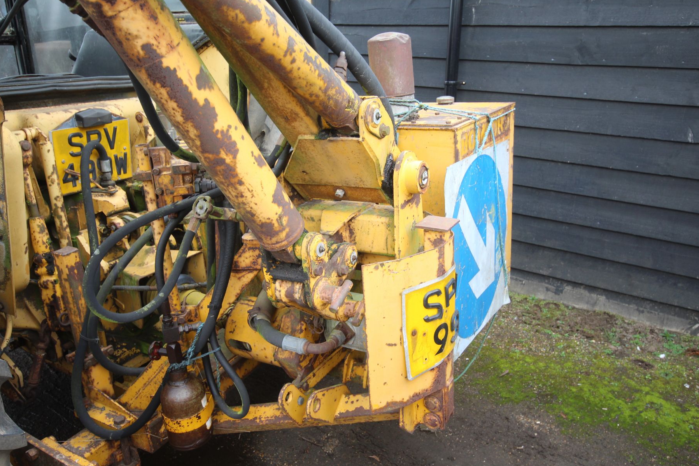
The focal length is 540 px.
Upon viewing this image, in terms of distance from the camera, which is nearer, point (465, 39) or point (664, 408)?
point (664, 408)

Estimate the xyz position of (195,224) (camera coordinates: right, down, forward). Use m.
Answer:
(-0.47, -0.03, 1.65)

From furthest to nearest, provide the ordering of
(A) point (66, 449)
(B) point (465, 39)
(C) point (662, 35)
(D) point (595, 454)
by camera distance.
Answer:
(B) point (465, 39) → (C) point (662, 35) → (D) point (595, 454) → (A) point (66, 449)

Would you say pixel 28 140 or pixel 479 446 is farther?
pixel 479 446

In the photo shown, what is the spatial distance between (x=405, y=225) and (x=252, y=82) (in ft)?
2.14

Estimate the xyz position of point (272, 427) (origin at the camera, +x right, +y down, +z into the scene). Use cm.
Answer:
(-29, 74, 206)

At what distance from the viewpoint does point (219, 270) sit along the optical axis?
1.85m

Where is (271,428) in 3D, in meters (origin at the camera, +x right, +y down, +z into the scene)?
(-0.30, 0.75, 2.06)

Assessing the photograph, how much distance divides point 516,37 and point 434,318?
2664 millimetres

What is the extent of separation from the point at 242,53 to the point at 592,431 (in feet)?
7.97

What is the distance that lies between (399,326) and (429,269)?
0.20m

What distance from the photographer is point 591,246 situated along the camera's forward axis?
3.71 m

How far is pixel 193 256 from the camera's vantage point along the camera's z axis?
2.53 m

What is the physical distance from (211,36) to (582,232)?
311 centimetres

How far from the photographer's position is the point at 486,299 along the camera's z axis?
89.9 inches

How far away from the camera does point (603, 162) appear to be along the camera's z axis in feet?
11.5

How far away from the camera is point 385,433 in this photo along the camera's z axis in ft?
8.84

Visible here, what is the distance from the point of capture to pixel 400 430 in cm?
270

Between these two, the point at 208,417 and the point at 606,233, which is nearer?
the point at 208,417

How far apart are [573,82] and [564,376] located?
1872 mm

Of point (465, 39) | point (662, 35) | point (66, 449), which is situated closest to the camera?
point (66, 449)

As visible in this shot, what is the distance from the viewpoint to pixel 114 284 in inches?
93.4

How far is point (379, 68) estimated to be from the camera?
2.26m
